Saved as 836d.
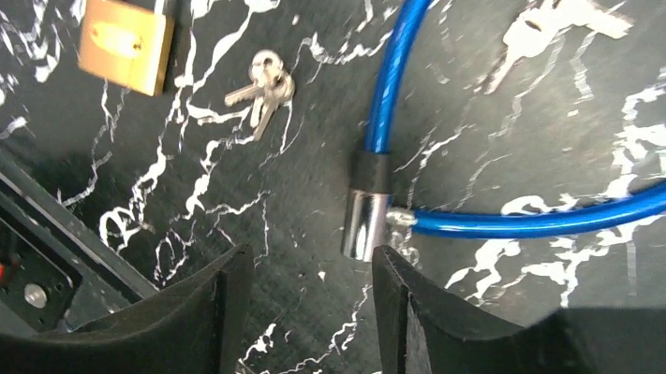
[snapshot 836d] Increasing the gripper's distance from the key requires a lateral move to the left.
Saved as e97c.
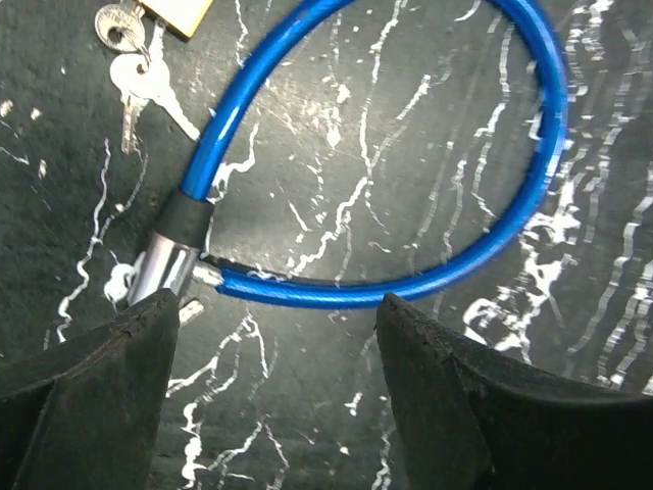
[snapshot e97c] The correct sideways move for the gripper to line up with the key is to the left.
